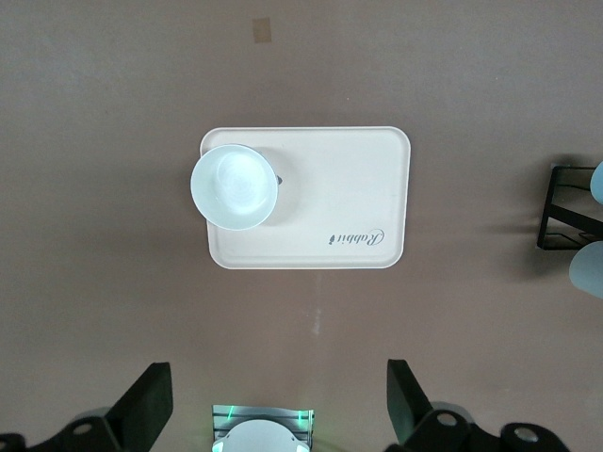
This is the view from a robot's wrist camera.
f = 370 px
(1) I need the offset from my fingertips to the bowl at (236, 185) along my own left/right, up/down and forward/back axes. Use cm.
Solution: left: 9.0 centimetres, up: 9.5 centimetres, forward: 38.5 centimetres
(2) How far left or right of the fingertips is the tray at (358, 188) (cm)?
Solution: right: 9.2 centimetres
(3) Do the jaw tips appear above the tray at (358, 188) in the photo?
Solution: no
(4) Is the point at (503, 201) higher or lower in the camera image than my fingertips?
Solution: higher
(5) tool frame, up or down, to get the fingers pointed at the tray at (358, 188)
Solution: up
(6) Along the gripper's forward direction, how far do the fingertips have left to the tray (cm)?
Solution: 40.2 centimetres
